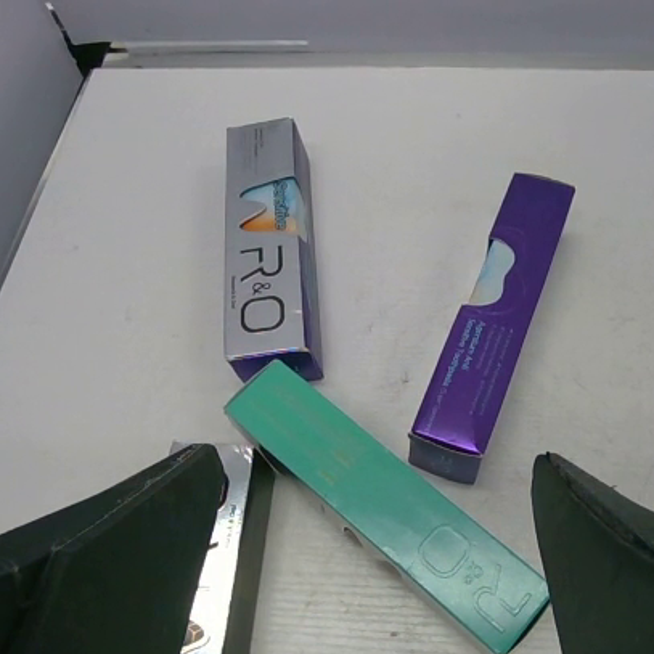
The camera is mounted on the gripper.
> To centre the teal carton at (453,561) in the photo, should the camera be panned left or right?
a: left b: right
b
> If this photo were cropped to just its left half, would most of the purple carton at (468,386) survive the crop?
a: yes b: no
b
